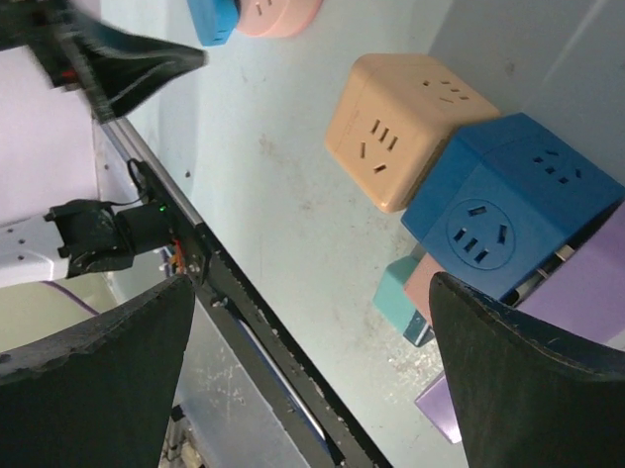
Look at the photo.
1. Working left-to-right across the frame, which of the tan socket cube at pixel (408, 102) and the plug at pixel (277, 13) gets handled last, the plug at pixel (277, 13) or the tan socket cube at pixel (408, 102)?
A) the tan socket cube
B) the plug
A)
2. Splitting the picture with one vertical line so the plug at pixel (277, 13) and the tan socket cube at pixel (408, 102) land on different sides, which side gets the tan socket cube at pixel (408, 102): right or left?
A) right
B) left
A)
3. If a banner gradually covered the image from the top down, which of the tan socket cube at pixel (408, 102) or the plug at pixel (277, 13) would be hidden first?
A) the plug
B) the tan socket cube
A)
